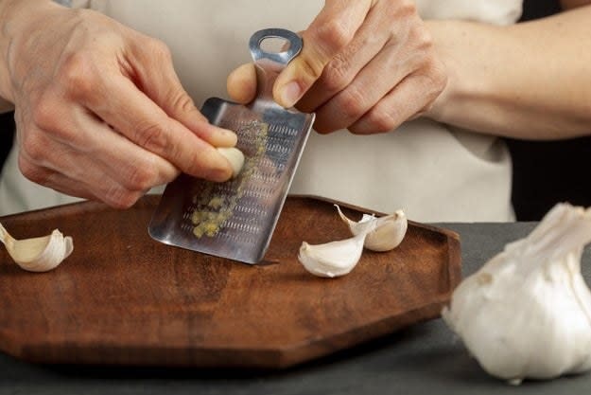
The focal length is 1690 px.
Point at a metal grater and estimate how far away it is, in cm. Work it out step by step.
Location: (258, 178)
Edges: (203, 252), (300, 38)
Span in the image = √((300 − 203)² + (252 − 38)²) = 235 px
Actual span ≈ 12.5 cm
Depth = focal length × actual span / span in the image = 1690 × 12.5 / 235 = 89.9 cm
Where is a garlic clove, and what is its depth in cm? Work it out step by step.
Location: (334, 255)
Edges: (304, 266), (373, 228)
Span in the image = √((373 − 304)² + (266 − 228)²) = 79 px
Actual span ≈ 4.0 cm
Depth = focal length × actual span / span in the image = 1690 × 4.0 / 79 = 85.6 cm
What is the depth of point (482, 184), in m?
1.102
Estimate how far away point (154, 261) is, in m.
0.893
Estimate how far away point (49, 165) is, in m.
0.923
